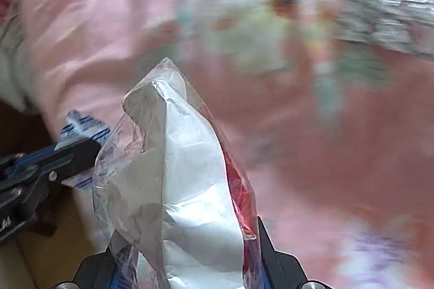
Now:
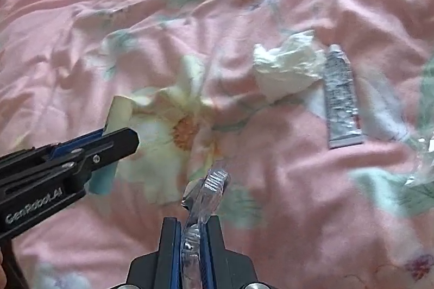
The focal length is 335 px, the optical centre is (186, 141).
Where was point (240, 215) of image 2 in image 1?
[364, 75]
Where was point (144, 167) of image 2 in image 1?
[235, 37]
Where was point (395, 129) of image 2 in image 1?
out of view
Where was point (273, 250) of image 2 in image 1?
[402, 113]
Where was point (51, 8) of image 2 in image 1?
out of view
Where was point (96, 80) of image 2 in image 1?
out of view
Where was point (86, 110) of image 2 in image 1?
out of view
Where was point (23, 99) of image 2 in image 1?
out of view
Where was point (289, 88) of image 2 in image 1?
out of view
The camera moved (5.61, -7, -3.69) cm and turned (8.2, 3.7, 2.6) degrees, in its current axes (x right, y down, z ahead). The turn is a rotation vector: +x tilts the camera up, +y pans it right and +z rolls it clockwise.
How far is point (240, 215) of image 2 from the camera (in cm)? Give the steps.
In image 1: (364, 75)
Lens distortion: too large to triangulate
Depth by eye ~ 23.0 cm
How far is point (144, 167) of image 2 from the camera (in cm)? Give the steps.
In image 1: (235, 37)
Lens distortion: too large to triangulate
Depth by eye ~ 29.6 cm
